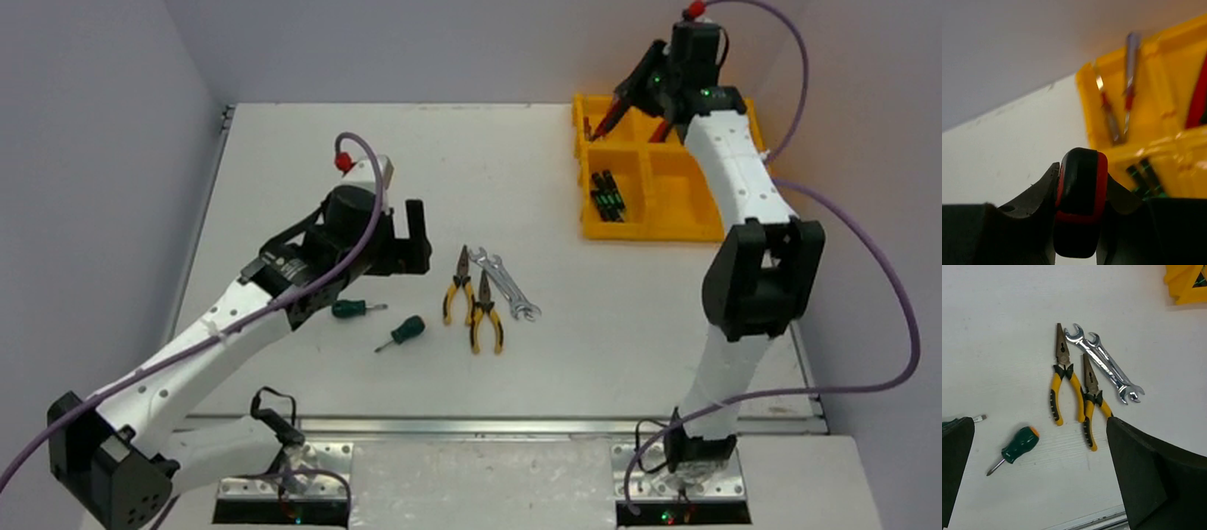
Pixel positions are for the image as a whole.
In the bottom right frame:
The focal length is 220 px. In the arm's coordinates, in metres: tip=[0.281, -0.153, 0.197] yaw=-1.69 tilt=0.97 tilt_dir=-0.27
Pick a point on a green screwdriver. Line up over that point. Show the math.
Green screwdriver: at (1017, 445)
Spot straight below the gripper: (1017, 416)
Gap right in the picture ≈ -0.001 m
Gap up in the picture ≈ -0.040 m
Picture right, in the arm's axes = (cos(yaw), sin(yaw)) = (cos(-1.69), sin(-1.69)) = (-0.119, -0.993)
Picture up, in the arm's axes = (-sin(yaw), cos(yaw)) = (0.993, -0.119)
Move = gap right × picture right + gap up × picture up = -0.001 × (-0.119, -0.993) + (-0.040) × (0.993, -0.119) = (-0.040, 0.006) m
Target = tip + move = (0.281, -0.153) + (-0.040, 0.006) = (0.241, -0.147) m
Length of the move = √((-0.040)² + 0.006²) = 0.040 m
Lined up already (within 0.02 m)? 0.040 ≥ 0.02, so no
